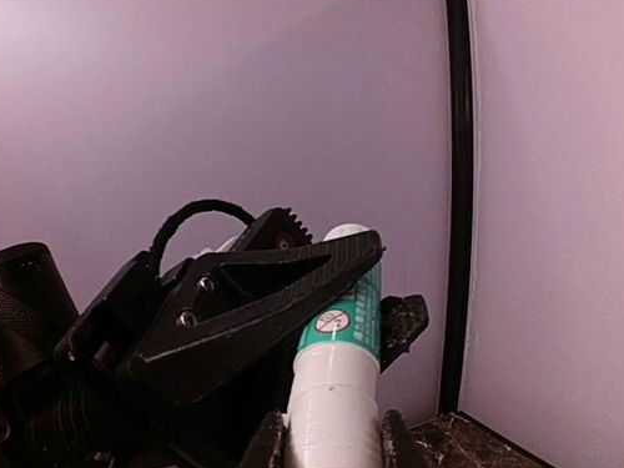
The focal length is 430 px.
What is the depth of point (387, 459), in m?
0.073
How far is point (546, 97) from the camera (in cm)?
58.7
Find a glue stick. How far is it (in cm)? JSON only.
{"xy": [335, 466], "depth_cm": 7.3}
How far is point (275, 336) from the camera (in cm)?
11.6
